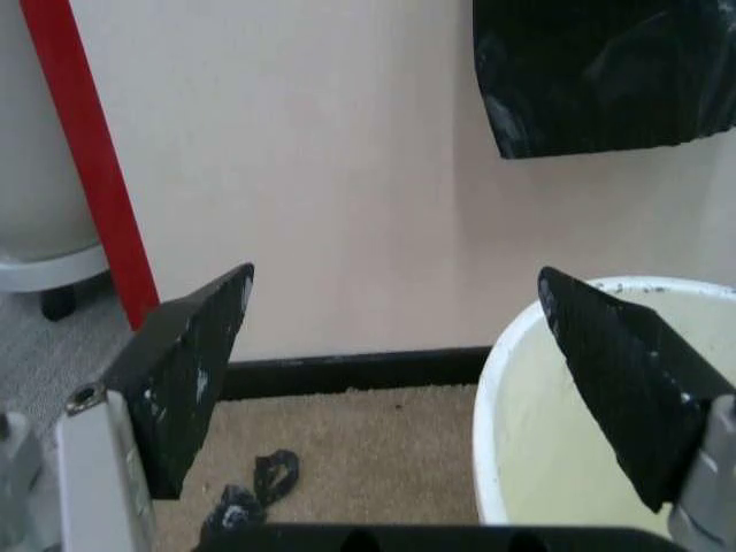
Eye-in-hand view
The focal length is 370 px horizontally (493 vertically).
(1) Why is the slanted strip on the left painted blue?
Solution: That slanted strip is actually red, not blue.
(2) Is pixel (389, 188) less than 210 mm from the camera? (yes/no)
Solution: No.
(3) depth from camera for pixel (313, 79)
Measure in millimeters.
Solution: The camera is 411 mm from pixel (313, 79).
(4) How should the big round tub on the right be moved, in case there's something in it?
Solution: Keep it upright and steady.
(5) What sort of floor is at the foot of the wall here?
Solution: The floor is covered in carpet, brownish in the middle and greyer on the left.
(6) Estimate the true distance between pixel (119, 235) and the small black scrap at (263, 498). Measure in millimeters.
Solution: Straight line: 435 mm.
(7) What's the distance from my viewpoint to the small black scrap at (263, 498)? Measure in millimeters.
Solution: It's 465 mm away.
